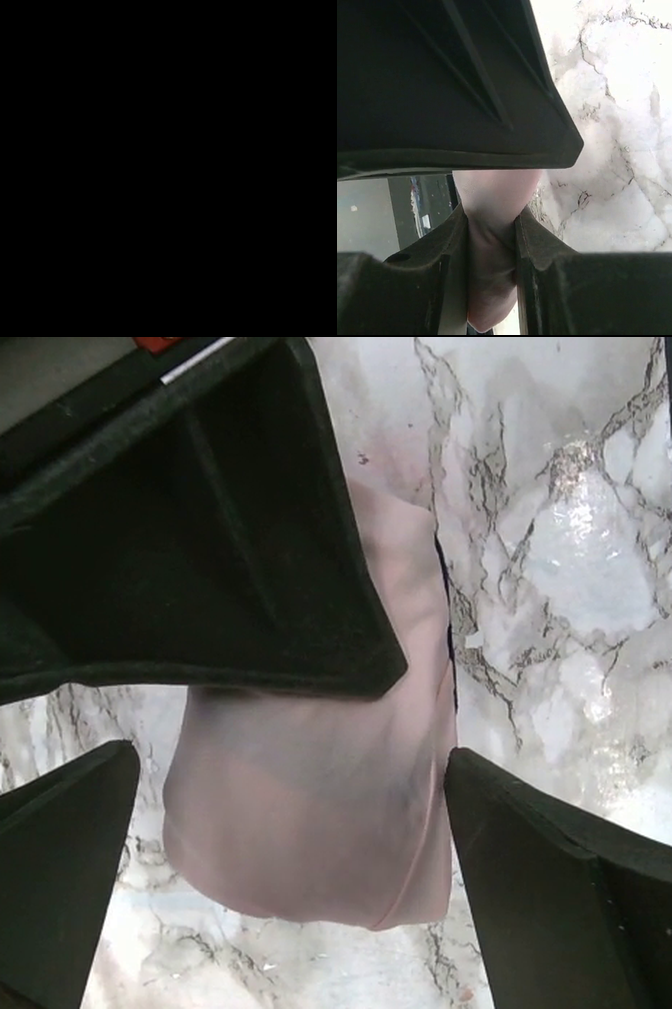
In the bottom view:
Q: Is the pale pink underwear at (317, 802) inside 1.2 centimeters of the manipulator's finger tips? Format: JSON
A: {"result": false}
